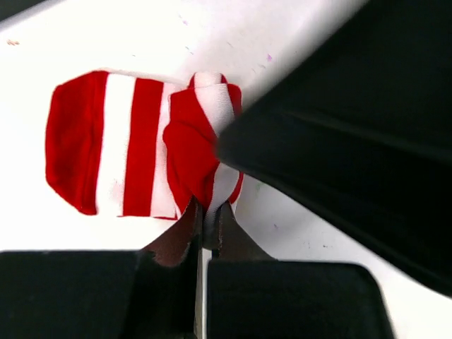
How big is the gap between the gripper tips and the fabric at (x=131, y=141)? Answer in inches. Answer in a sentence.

Measured from the fingertips, the fabric at (x=131, y=141) is 2.4 in away.

